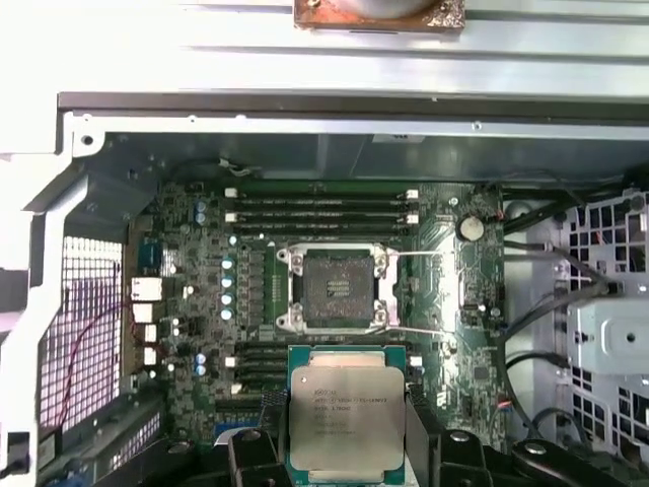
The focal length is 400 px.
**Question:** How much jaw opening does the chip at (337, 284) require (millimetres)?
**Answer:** 58 millimetres

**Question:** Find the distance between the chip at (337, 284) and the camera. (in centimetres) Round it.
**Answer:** 34 centimetres

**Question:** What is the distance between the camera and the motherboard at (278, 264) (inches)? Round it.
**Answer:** 13 inches

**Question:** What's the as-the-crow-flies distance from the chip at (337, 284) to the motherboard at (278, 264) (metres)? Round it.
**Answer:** 0.05 metres

